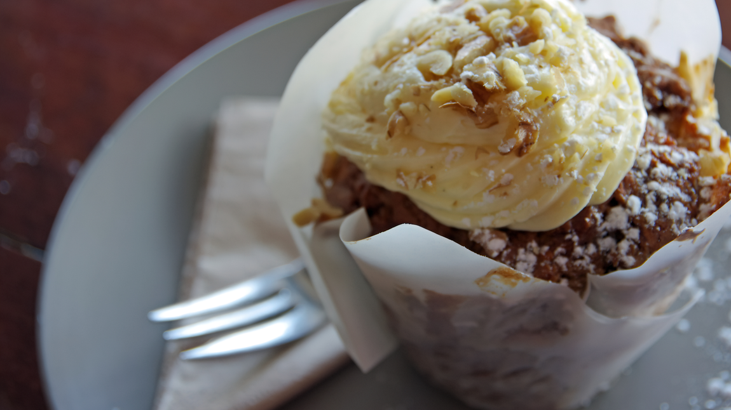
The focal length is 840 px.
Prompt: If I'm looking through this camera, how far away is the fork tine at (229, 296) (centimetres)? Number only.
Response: 18.9

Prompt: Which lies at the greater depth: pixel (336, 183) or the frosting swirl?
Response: pixel (336, 183)

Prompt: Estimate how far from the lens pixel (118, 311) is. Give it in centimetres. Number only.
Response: 18.9

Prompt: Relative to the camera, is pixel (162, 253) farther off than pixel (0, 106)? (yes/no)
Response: no

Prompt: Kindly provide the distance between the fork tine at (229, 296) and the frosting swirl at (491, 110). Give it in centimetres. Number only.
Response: 8.3

